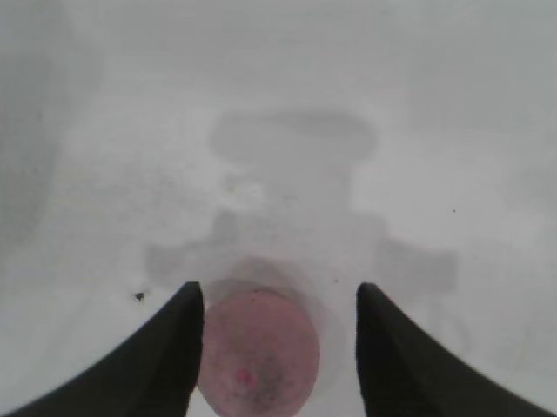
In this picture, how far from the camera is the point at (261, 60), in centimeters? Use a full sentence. The camera sees the point at (261, 60) at a depth of 22.0 centimeters.
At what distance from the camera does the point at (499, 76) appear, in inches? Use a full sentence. The range from the camera to the point at (499, 76) is 8.5 inches.
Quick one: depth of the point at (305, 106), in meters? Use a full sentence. In camera coordinates, the point at (305, 106) has a depth of 0.220 meters.
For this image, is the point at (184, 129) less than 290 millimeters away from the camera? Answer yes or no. Yes.
